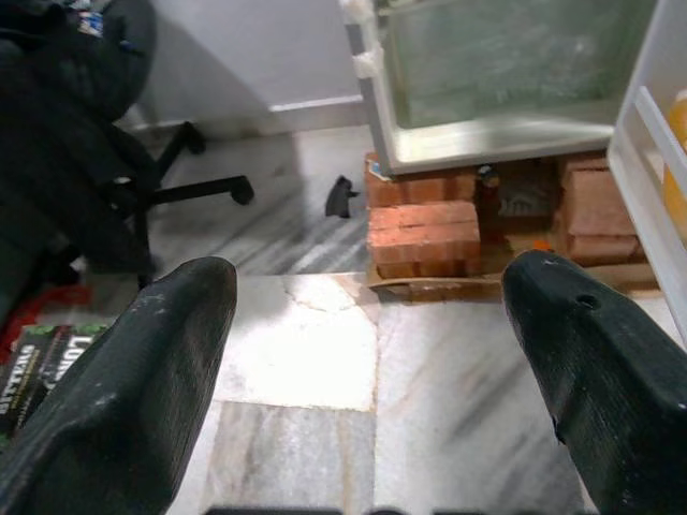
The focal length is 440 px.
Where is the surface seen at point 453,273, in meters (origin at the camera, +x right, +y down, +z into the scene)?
(0.221, 0.034, 0.899)

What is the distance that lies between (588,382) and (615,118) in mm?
818

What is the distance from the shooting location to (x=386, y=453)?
2.538ft

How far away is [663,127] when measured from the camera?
493 mm

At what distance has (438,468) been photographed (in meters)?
0.743

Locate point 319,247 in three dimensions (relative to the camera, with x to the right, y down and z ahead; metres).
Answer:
(-0.065, -0.022, 1.050)

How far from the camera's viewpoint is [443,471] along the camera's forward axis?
0.737 metres

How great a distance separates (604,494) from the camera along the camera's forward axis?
68 mm

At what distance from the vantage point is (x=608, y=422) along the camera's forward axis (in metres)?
0.065

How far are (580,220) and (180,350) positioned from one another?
78.9cm

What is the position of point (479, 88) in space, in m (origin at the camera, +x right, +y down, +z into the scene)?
(0.232, -0.294, 0.759)

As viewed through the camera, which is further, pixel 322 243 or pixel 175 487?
pixel 322 243

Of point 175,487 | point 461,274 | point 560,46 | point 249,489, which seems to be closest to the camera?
point 175,487

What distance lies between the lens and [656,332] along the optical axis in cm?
6.3

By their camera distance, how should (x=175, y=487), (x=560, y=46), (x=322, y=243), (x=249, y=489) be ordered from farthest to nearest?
(x=322, y=243)
(x=249, y=489)
(x=560, y=46)
(x=175, y=487)

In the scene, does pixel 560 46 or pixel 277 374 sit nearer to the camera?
pixel 560 46

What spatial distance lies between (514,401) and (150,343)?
81.8 centimetres

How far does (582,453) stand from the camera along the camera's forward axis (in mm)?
73

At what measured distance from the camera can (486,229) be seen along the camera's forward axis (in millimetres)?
956

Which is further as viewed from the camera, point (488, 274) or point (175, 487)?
point (488, 274)

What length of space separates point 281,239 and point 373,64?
0.560 m

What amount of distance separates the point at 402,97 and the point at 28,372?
2.862 ft
